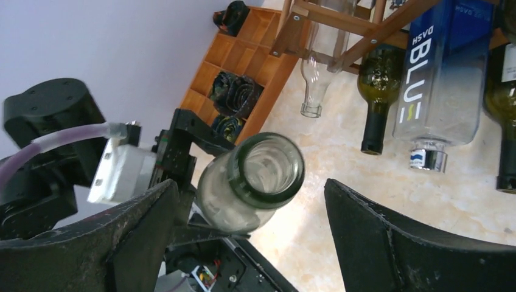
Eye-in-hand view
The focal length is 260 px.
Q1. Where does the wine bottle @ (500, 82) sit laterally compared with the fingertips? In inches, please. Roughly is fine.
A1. right 11 inches

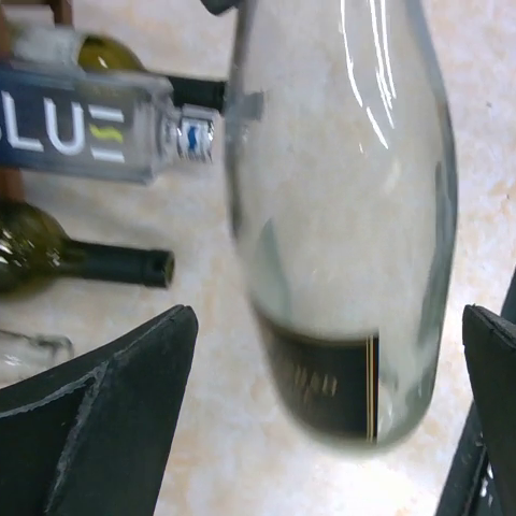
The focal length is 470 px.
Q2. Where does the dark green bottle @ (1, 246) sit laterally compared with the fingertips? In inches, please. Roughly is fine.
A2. left 9 inches

